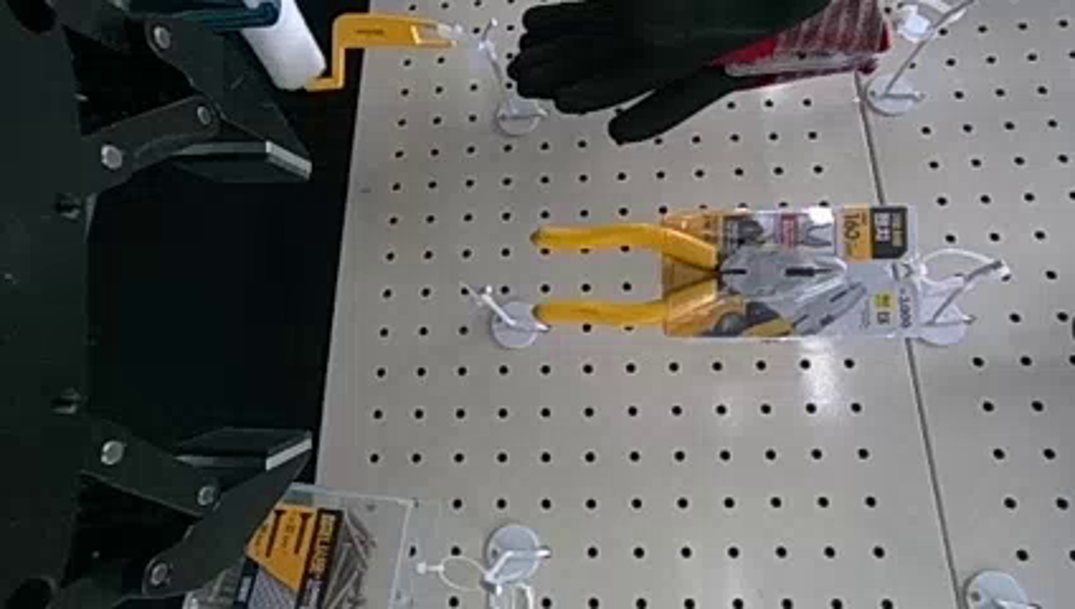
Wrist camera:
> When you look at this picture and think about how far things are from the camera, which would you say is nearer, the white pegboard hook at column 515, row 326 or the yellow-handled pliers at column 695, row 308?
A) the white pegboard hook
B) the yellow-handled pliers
B
